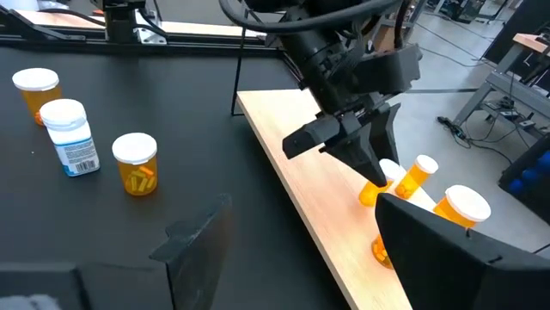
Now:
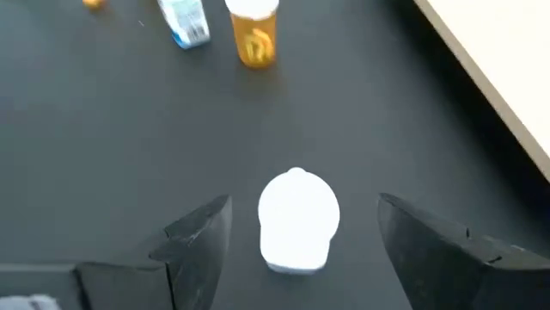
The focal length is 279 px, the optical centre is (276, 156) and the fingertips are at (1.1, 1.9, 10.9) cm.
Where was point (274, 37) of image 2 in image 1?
[156, 170]
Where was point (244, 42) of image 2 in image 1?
[129, 176]
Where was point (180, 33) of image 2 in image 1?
[70, 166]
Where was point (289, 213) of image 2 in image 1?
out of view
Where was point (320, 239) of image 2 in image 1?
out of view
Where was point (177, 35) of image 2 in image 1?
[67, 168]
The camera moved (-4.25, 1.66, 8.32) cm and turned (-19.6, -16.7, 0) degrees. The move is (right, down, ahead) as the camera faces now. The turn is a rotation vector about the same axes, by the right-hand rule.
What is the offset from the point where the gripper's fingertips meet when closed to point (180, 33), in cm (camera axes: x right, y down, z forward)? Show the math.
Same point in image 1: (70, 166)
Lens distortion: small
With the camera's turn undone = (70, 166) rotated by (19.6, 16.7, 0) degrees = (170, 73)
Parallax in y = 73 - 33 = 40 px
Pixels from centre = 73 - 156 = -83 px
Depth = (focal length * move down - pixels from centre * move ahead) / parallax = (279 * 1.66 - (-83) * 8.32) / 40 = (463.14 - (-690.56)) / 40 = 1153.7 / 40 = 28.8 cm
Right of the camera = (x - centre x) * depth / focal length = (180 - 276) * 28.8 / 279 = -9.9 cm
Down from the camera = (y - centre y) * depth / focal length = (33 - 156) * 28.8 / 279 = -12.7 cm
From the fingertips = (right, down, depth) - fingertips = (-9.9, -12.7, 28.8) - (1.1, 1.9, 10.9) = (-11.0, -14.6, 17.9) cm
If I closed now, would that point be between the fingertips? no
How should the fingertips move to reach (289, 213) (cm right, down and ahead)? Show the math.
Same point in image 1: out of view, so can't triangulate
Depth ~ 13.9 cm
Right of the camera = (x - centre x) * depth / focal length = (289 - 276) * 13.9 / 279 = 0.6 cm
Down from the camera = (y - centre y) * depth / focal length = (213 - 156) * 13.9 / 279 = 2.8 cm
From the fingertips = (right, down, depth) - fingertips = (0.6, 2.8, 13.9) - (1.1, 1.9, 10.9) = (-0.5, 0.9, 3.0) cm
If I closed now, would that point be between the fingertips? no
